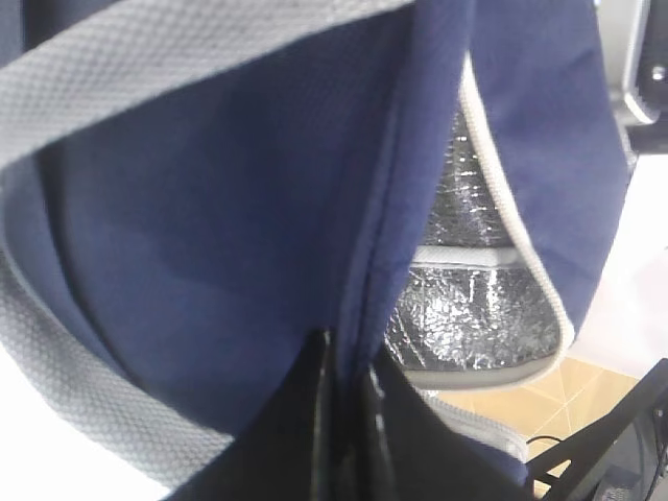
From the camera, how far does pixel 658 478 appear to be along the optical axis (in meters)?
0.565

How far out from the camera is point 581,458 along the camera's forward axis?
0.546 metres

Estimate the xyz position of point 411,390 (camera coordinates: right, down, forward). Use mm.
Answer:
(13, 27, 89)

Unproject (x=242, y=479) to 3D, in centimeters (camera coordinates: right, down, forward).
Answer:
(-1.1, 3.1, 6.4)

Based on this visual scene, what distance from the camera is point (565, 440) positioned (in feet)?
1.872

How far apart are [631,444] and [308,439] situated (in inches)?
23.57

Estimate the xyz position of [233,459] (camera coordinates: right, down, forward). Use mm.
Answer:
(-14, 30, 70)

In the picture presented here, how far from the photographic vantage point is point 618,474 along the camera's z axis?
54.8 centimetres

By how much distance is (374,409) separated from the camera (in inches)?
3.32

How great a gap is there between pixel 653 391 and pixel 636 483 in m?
0.101

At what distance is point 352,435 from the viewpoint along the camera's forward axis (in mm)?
97

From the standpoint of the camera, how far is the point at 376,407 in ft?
0.277

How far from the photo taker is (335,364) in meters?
0.105

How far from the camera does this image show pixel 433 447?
2.87 inches
